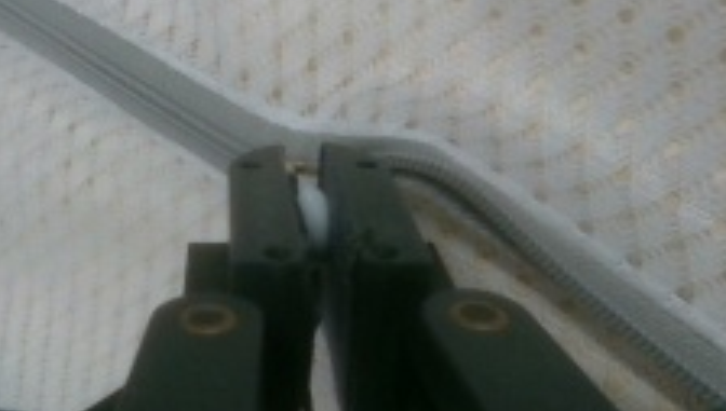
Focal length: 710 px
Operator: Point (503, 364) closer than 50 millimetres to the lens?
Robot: no
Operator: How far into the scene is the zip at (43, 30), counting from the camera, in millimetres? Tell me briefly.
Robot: Relative to the camera, the zip at (43, 30) sits at a depth of 161 millimetres.
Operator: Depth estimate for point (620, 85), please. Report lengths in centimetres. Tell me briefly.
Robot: The distance from the camera to point (620, 85) is 12.9 centimetres.
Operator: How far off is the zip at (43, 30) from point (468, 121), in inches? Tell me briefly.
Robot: The estimated distance from the zip at (43, 30) to point (468, 121) is 4.2 inches.
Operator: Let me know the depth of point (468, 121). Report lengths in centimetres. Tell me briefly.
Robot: The distance from the camera to point (468, 121) is 12.7 centimetres.
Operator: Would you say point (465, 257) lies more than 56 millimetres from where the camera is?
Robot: yes
